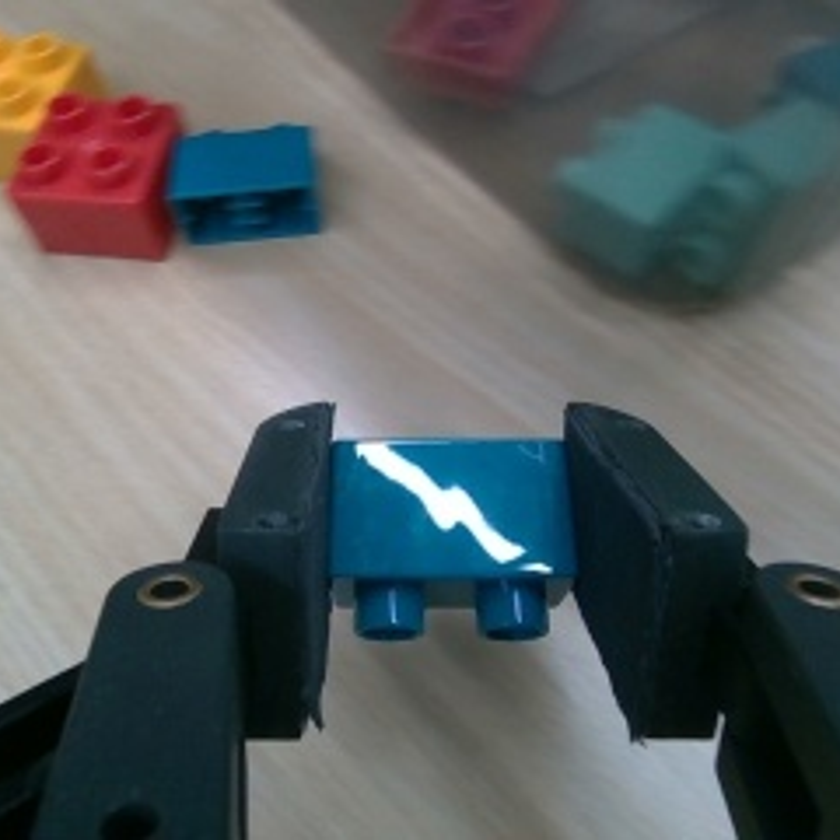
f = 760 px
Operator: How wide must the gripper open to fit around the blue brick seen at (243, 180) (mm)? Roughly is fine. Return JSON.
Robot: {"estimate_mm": 23}
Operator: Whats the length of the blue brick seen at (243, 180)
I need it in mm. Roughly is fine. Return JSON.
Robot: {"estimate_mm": 33}
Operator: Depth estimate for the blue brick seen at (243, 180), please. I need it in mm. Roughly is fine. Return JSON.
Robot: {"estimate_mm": 164}
